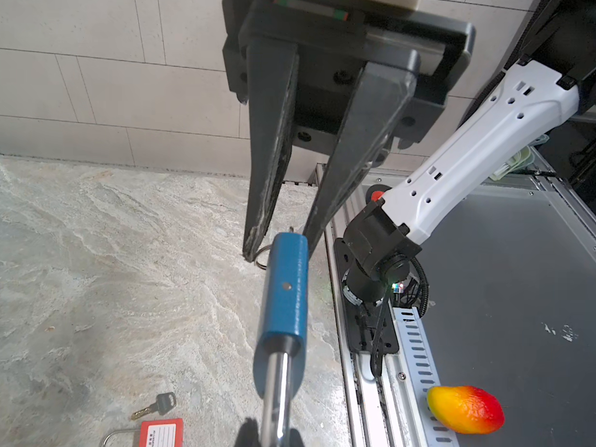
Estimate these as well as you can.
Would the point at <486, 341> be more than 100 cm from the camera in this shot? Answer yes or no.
no
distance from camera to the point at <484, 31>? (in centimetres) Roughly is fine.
61 cm
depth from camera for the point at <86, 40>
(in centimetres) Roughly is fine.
55 cm
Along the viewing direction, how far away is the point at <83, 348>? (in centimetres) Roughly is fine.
39 cm
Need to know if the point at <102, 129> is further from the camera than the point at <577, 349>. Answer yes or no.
yes
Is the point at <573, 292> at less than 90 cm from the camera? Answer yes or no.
yes
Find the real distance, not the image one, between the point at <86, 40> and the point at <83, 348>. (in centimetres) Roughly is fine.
49 cm
